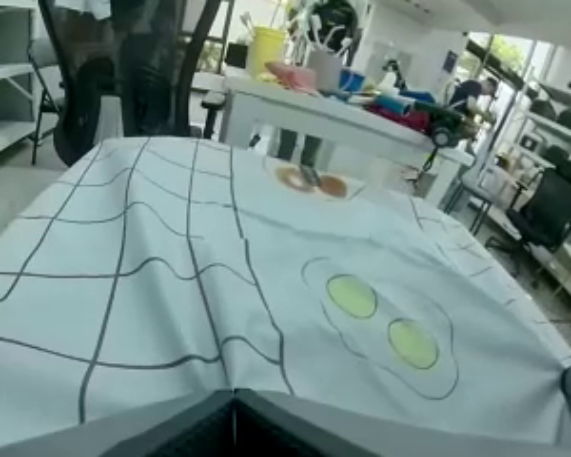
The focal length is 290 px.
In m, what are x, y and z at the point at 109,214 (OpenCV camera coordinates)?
(-0.155, -0.015, 0.225)

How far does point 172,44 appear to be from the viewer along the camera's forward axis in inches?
25.92

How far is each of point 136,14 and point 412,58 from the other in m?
6.035

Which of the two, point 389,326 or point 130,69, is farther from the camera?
point 130,69

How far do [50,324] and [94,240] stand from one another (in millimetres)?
84

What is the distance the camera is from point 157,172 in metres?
0.307

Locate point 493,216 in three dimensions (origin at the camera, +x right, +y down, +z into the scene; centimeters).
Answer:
(252.8, -18.3, 322.2)

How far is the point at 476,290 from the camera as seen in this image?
0.324 m

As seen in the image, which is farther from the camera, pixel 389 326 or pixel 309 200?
pixel 309 200

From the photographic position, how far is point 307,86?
1.810 ft

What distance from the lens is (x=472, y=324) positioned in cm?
26.7

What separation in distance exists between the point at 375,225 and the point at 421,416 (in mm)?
247

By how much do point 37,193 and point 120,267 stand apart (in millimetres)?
1568

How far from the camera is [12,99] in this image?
1.396 metres

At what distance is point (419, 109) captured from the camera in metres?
0.627

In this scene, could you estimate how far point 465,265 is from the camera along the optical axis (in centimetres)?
37.3

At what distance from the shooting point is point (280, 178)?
405mm

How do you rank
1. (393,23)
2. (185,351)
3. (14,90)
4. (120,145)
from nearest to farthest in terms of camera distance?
(185,351) < (120,145) < (14,90) < (393,23)

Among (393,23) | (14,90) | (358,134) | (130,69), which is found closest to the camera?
(358,134)

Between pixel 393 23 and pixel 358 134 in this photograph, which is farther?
pixel 393 23

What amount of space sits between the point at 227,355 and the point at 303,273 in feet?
0.366

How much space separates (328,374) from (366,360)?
35 millimetres

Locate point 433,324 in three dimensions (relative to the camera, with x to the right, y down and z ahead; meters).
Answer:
(0.137, 0.085, 0.248)
